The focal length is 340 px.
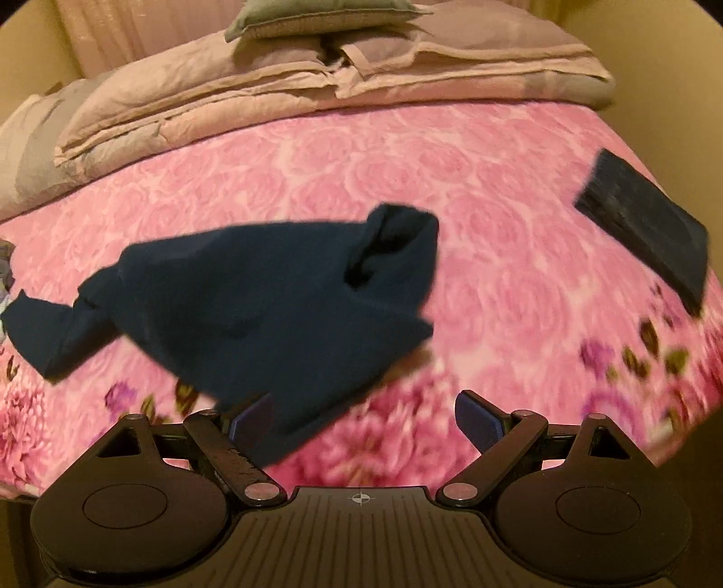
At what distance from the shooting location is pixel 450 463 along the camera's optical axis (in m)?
0.309

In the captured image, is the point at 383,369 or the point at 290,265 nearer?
the point at 383,369

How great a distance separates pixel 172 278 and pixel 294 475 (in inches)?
9.99

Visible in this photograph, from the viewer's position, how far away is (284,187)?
0.517 metres

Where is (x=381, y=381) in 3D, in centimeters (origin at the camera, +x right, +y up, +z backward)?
(2.0, -6.9, -35.7)

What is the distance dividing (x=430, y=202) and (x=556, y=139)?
0.379m

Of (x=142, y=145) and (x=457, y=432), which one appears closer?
(x=457, y=432)

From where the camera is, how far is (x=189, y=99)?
55.3 cm

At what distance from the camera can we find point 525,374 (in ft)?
1.139

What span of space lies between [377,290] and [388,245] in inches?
2.24

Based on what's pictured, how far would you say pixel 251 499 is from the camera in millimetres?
56

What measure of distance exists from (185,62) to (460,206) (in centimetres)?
68.2

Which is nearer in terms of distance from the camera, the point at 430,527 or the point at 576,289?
the point at 430,527

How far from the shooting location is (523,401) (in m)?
0.333

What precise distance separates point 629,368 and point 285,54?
812mm

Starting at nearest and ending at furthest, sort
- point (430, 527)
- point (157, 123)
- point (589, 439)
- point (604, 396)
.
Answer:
1. point (430, 527)
2. point (589, 439)
3. point (604, 396)
4. point (157, 123)

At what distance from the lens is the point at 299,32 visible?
1.687 ft

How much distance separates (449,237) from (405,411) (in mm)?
244

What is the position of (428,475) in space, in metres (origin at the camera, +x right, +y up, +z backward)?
(0.065, -0.157, -0.305)

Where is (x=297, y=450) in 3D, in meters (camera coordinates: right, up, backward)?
(-0.067, -0.138, -0.324)

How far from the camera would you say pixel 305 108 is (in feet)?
1.956

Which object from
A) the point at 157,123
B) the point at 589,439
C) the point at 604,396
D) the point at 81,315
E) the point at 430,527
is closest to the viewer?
the point at 430,527

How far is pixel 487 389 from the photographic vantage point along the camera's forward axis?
0.343 metres
